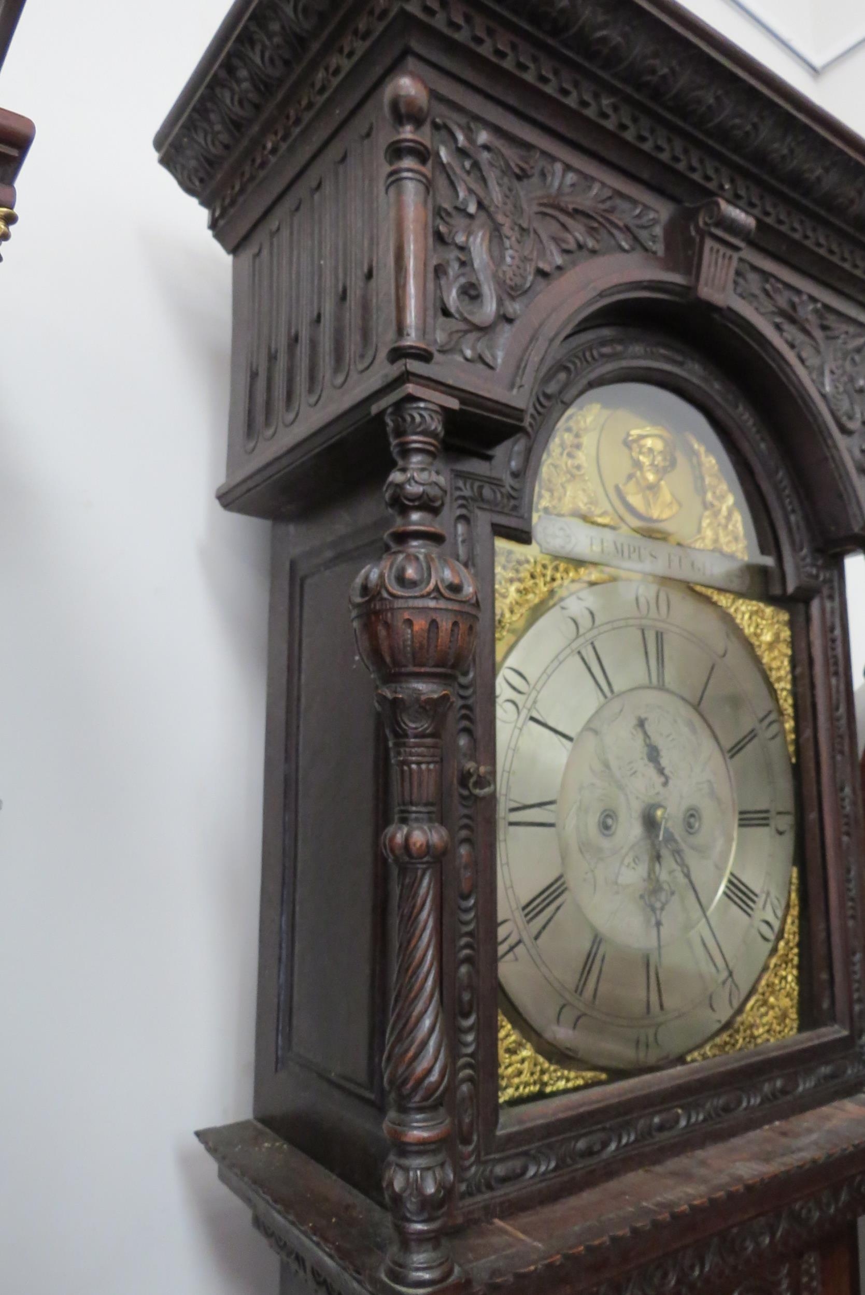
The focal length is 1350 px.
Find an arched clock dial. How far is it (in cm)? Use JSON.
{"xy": [637, 821], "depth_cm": 82.3}
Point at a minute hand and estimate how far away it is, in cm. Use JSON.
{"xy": [689, 878], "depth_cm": 84.5}
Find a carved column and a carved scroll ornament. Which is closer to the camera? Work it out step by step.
Carved column: pixel (416, 710), depth ~ 66.0 cm
Carved scroll ornament: pixel (513, 231), depth ~ 74.5 cm
Comparison: 66.0 < 74.5
Closer: carved column
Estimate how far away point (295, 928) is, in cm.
81.4
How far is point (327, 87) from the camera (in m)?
0.758
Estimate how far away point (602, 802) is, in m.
0.807
